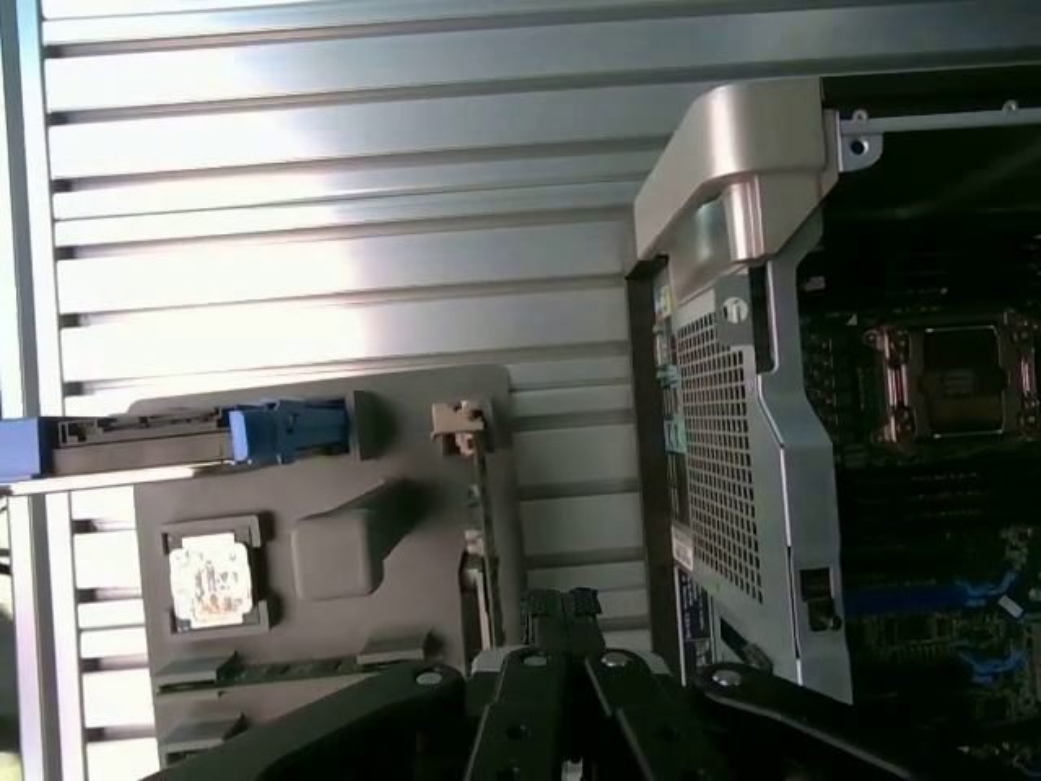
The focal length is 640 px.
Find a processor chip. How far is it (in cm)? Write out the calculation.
Pixel: (212, 578)
Endpoints: (206, 536), (215, 625)
Apparent size = sqrt((215 - 206)^2 + (625 - 536)^2) = 89 px
True size ≈ 4.8 cm
Distance from the camera = focal length * true size / apparent size = 640 * 4.8 / 89 = 34.5 cm
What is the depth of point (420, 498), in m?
0.361
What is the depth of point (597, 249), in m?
0.372
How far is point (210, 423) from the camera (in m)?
0.214
